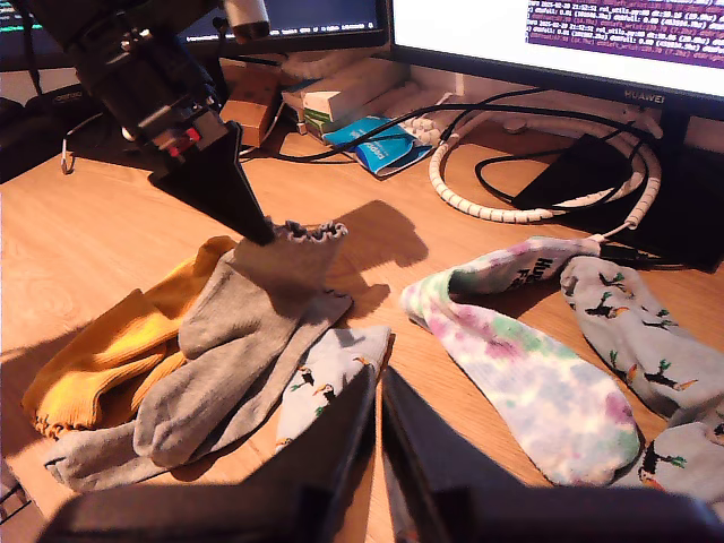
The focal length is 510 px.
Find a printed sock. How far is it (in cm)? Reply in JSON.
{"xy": [337, 356], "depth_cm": 37.5}
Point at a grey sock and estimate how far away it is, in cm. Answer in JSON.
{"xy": [94, 458], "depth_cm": 33.0}
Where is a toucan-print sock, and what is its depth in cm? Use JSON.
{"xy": [674, 372], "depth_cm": 30.1}
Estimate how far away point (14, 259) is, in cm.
57.0
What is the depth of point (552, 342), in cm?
33.4
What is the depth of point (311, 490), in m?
0.062
